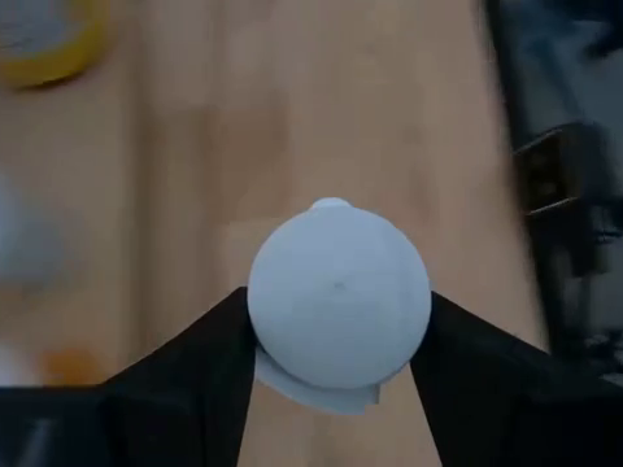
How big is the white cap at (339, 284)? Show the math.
Real size ≈ 4.1 cm
Edge pixels: (339, 200), (339, 389)
Size in the image = 389 - 200 = 189 px
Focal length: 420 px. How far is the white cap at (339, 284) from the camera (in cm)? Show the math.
Distance = focal length * real size / size in the image = 420 * 4.1 / 189 = 9.1 cm
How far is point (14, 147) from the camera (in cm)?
21.8
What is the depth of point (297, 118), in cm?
28.1
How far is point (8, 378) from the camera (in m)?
0.193
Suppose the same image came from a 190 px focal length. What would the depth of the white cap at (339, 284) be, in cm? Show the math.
Distance = focal length * real size / size in the image = 190 * 4.1 / 189 = 4.1 cm
